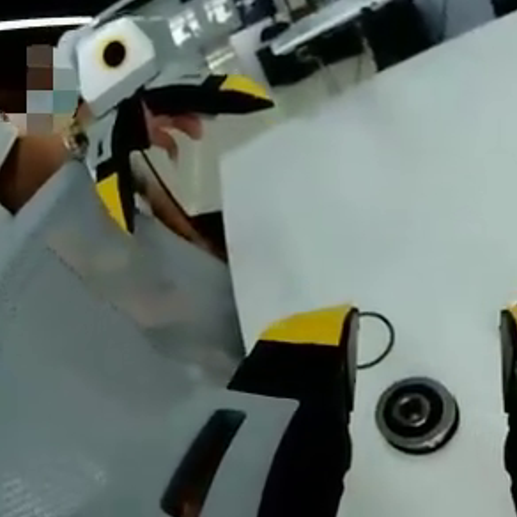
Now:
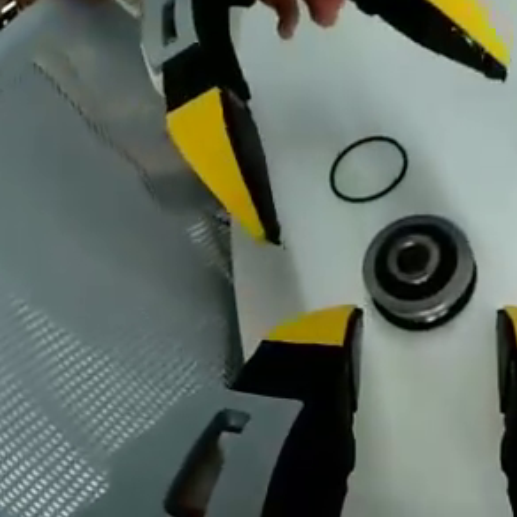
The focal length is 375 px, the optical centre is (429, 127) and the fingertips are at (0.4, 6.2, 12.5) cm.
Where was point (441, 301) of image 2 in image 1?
[436, 434]
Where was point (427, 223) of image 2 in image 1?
[418, 384]
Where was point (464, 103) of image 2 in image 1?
[430, 260]
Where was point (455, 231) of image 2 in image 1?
[440, 387]
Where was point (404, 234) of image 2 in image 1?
[401, 393]
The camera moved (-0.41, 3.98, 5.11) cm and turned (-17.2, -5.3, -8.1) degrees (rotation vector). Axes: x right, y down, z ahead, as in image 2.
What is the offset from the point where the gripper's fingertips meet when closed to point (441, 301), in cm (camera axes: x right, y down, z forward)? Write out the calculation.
Same point in image 1: (436, 434)
Lens distortion: too large to triangulate
Depth ≈ 11.7 cm
Right of the camera ≈ 0.4 cm
Down from the camera ≈ 5.9 cm
Offset = (right, down, depth) - fingertips = (0.4, 5.9, 11.7) - (0.4, 6.2, 12.5) = (0.0, -0.3, -0.8) cm
If I closed now, would that point be between the fingertips? yes
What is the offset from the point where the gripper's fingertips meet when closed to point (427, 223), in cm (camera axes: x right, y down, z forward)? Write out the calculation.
Same point in image 1: (418, 384)
Lens distortion: too large to triangulate
Depth ≈ 13.9 cm
Right of the camera = (x - centre x) * depth / focal length = (427 - 429) * 13.9 / 375 = -0.1 cm
Down from the camera = (y - centre y) * depth / focal length = (223 - 127) * 13.9 / 375 = 3.6 cm
Offset = (right, down, depth) - fingertips = (-0.1, 3.6, 13.9) - (0.4, 6.2, 12.5) = (-0.5, -2.6, 1.4) cm
If I closed now, would that point be between the fingertips? no
